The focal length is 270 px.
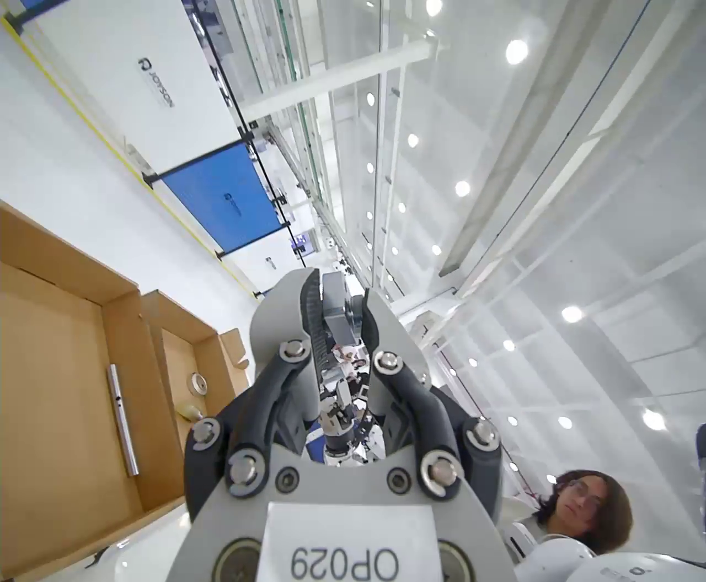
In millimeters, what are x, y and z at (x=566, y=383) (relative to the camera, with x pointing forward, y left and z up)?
(4641, -4106, -1628)

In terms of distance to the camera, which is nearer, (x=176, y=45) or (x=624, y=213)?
(x=176, y=45)

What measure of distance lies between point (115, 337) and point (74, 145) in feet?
7.201

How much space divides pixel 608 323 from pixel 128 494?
5468 millimetres

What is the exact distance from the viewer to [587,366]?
4195 mm

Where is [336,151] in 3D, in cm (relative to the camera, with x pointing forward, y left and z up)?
(561.6, 12.6, 308.2)

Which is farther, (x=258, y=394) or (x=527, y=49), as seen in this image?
(x=527, y=49)

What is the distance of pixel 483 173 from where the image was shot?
376.4cm

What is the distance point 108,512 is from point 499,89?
432.5cm

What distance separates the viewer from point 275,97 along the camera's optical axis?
282.7 centimetres

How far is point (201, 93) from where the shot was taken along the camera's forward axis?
2.185 meters

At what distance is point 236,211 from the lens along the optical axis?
10.979ft

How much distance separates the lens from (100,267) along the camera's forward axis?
341 millimetres

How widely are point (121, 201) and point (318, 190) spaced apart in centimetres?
512.1

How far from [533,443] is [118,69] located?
29.179 feet

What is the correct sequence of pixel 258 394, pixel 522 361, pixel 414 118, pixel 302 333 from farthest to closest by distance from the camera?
pixel 522 361
pixel 414 118
pixel 302 333
pixel 258 394

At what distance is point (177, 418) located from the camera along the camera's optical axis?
0.446m

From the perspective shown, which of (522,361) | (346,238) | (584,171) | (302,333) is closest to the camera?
(302,333)

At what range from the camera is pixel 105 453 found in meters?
0.288

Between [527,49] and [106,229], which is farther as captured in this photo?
[527,49]

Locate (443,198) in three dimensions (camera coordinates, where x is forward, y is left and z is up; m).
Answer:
(4.659, -1.801, 1.729)

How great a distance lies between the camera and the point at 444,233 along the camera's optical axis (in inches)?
199.52

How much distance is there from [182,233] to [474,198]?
4.124 meters
